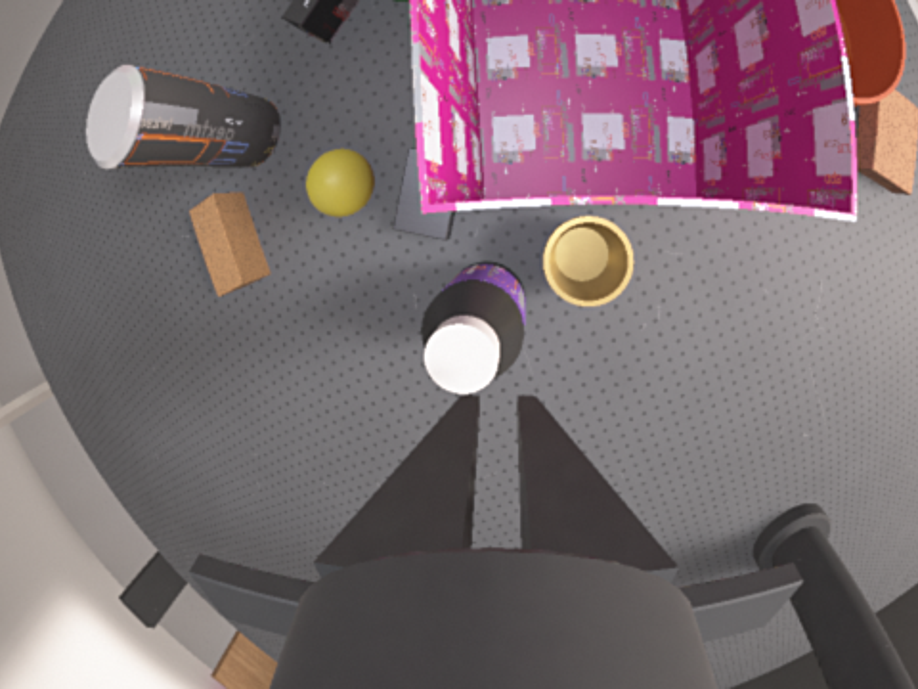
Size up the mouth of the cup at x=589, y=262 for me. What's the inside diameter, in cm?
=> 4.4 cm
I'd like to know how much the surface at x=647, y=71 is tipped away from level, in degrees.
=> 0°
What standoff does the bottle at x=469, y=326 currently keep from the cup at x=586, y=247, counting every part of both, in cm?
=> 1.7 cm
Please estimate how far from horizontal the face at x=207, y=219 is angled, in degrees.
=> 1°
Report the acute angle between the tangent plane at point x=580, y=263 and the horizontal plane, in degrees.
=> 0°
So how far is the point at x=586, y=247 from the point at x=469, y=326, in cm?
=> 11.9 cm
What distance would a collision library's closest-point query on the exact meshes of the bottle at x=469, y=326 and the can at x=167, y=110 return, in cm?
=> 16.1 cm
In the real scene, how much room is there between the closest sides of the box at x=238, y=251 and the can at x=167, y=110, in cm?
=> 1.9 cm
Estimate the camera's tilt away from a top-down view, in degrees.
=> 22°
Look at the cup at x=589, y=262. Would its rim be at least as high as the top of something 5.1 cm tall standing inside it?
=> no
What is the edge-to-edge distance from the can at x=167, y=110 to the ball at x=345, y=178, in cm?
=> 4.7 cm
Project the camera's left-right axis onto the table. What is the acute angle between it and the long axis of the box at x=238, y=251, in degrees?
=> 70°
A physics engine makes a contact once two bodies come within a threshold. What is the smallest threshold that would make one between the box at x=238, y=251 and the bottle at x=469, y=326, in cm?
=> 13.8 cm
